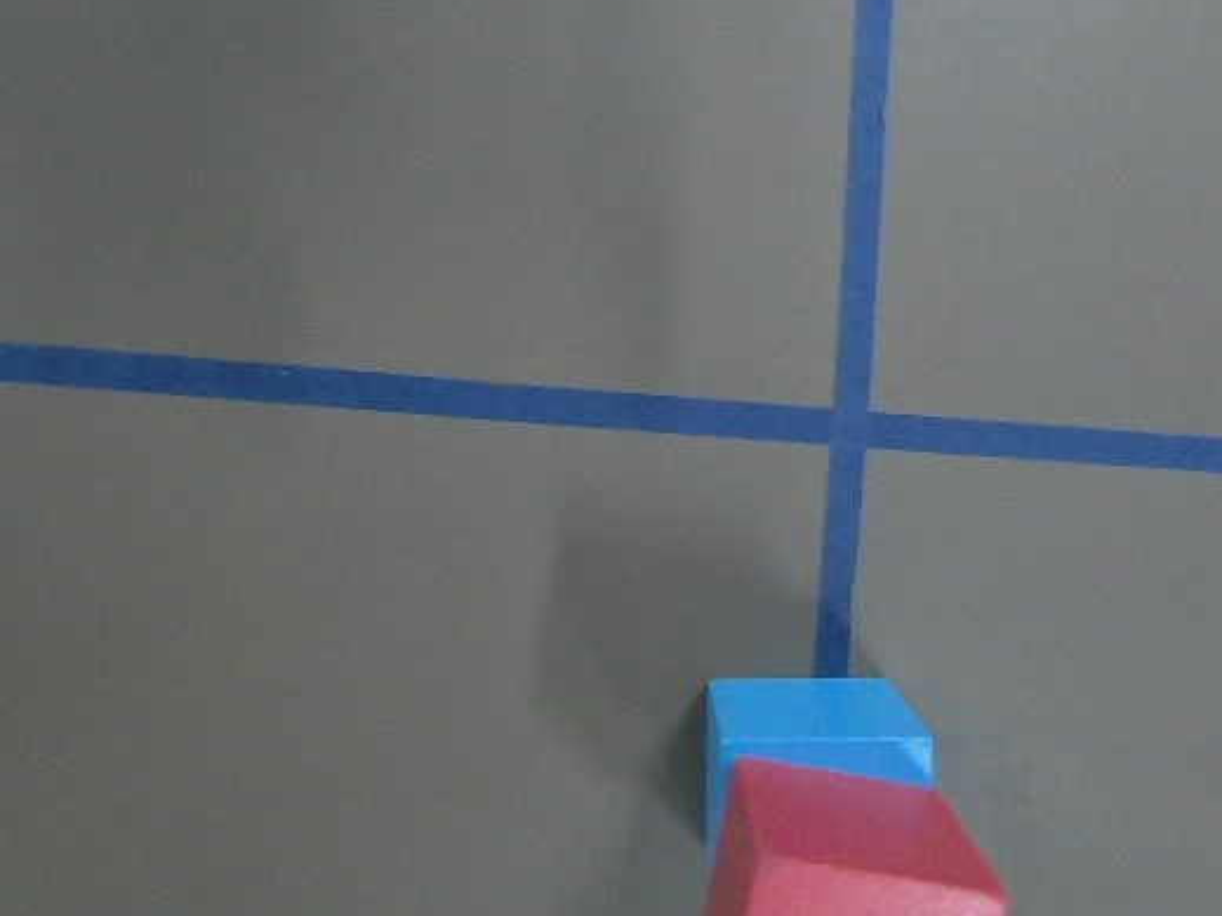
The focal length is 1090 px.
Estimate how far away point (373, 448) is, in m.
0.28
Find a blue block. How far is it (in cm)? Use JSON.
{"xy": [825, 724], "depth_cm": 26.4}
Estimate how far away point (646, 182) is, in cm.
28.8
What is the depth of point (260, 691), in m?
0.28
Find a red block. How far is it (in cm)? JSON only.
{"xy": [839, 867], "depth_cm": 20.4}
